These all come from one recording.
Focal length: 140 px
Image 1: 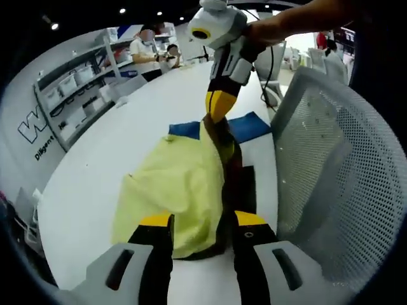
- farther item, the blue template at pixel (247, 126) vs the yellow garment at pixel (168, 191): blue template
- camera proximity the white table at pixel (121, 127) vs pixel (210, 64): white table at pixel (121, 127)
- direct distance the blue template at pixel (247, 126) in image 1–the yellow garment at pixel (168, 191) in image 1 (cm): 22.5
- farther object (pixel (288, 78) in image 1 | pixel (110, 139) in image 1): pixel (288, 78) in image 1
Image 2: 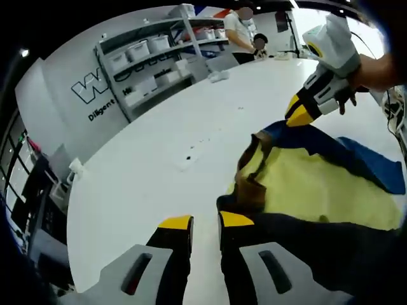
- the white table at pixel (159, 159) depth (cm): 32.2
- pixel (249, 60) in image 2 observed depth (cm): 125.8
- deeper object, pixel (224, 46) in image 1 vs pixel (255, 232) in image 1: pixel (224, 46) in image 1
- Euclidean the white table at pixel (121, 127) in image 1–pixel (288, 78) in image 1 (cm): 356.7
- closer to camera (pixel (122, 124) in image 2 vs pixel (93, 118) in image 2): pixel (93, 118) in image 2
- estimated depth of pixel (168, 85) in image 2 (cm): 185.1
